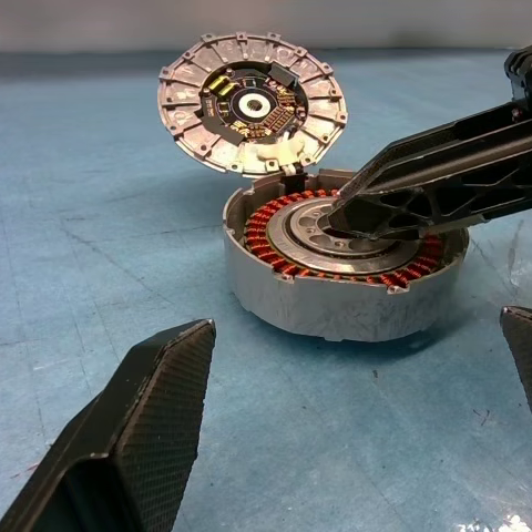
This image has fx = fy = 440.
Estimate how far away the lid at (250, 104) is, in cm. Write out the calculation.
Real size ≈ 8.8 cm
Edge pixels: (160, 111), (342, 98)
Apparent size = √((342 − 160)² + (111 − 98)²) = 182 px
Distance from the camera = focal length × real size / apparent size = 440 × 8.8 / 182 = 21.3 cm
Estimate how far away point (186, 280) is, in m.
0.19
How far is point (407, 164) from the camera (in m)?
0.14
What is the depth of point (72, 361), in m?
0.15
